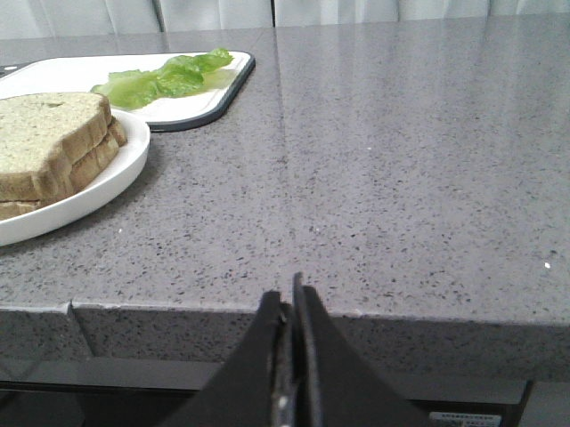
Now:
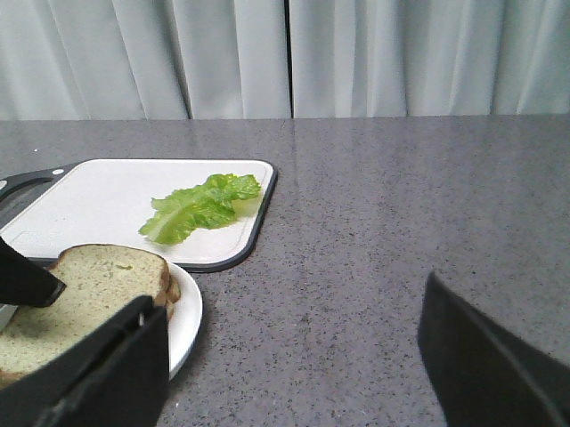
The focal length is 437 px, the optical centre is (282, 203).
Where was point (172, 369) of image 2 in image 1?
[116, 194]
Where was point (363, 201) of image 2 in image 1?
[351, 76]
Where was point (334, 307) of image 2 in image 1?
[315, 150]
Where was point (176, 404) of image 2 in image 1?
[120, 229]
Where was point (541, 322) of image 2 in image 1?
[560, 149]
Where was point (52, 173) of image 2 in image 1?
[5, 69]
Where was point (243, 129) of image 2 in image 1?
[220, 35]
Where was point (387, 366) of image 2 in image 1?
[378, 190]
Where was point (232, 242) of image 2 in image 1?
[199, 106]
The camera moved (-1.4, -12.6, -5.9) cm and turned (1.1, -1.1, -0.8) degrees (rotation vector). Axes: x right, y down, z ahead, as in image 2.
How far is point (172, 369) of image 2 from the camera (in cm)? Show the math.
In image 1: (116, 194)
Lens distortion: small
With the camera's turn undone = (116, 194) rotated by (-1.1, 1.1, 0.8) degrees = (126, 200)
Disparity in y = 200 - 369 = -169 px
Pixels from centre = 200 - 203 = -3 px
Depth = (focal length * move down - pixels from centre * move ahead) / disparity = (437 * (-12.6) - (-3) * (-5.9)) / (-169) = (-5506.2 - 17.7) / (-169) = -5523.9 / (-169) = 32.7 cm
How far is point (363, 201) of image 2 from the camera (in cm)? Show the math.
In image 1: (351, 76)
Lens distortion: small
With the camera's turn undone = (351, 76) rotated by (-1.1, 1.1, 0.8) degrees = (361, 86)
Disparity in y = 86 - 201 = -115 px
Pixels from centre = 86 - 203 = -117 px
Depth = (focal length * move down - pixels from centre * move ahead) / disparity = (437 * (-12.6) - (-117) * (-5.9)) / (-115) = (-5506.2 - 690.3) / (-115) = -6196.5 / (-115) = 53.9 cm
